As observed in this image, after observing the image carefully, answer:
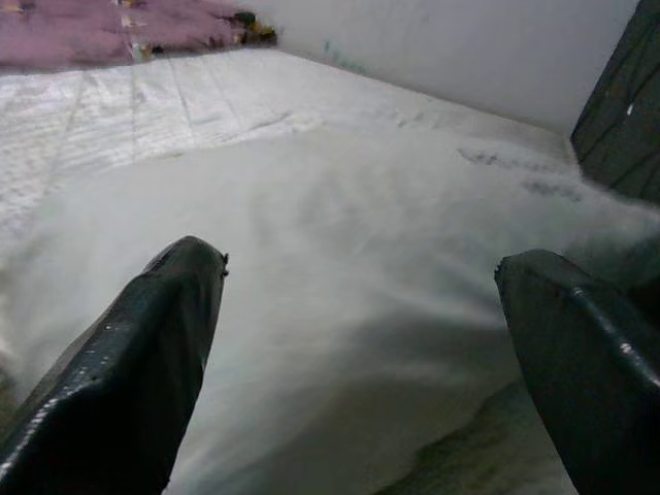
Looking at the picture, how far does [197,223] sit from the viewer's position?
0.829 ft

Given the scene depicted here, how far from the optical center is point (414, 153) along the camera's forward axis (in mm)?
360

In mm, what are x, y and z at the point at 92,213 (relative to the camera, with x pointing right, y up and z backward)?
(-156, 19, -279)

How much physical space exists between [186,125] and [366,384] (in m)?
0.689

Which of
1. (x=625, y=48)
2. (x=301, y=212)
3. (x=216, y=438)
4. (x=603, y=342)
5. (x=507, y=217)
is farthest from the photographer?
(x=625, y=48)

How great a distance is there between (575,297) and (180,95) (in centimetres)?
94.6

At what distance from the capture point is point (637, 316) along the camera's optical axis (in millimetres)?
67

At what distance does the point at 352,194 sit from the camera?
0.285 metres

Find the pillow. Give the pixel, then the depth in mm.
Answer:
[361,228], 261 mm

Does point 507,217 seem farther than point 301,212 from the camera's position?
Yes

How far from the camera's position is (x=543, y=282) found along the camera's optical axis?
0.266 ft

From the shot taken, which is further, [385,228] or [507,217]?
[507,217]

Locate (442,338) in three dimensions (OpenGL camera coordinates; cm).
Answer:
(6.3, -5.3, -23.5)

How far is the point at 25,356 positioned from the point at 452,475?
0.291 meters

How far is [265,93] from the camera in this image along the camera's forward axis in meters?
1.019

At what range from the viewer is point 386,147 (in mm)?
360

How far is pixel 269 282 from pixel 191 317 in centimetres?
14.1

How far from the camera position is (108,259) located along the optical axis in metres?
0.241
